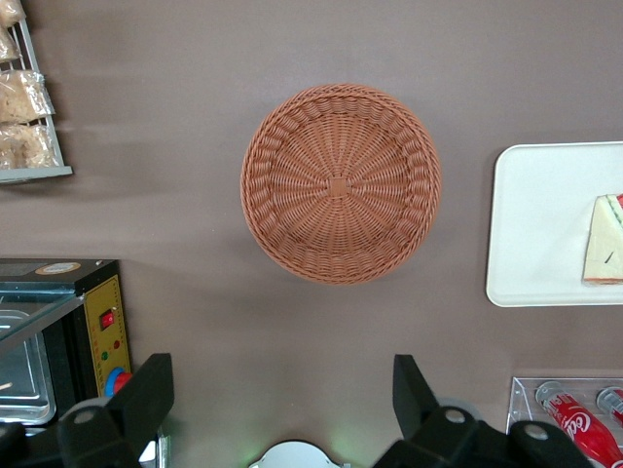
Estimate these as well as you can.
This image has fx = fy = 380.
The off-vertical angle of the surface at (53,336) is 79°.
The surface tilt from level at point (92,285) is 87°.
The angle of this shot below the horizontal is 77°.
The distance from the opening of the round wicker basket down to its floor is 47 millimeters.
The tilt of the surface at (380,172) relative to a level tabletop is 1°.
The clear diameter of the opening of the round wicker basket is 275 millimeters.
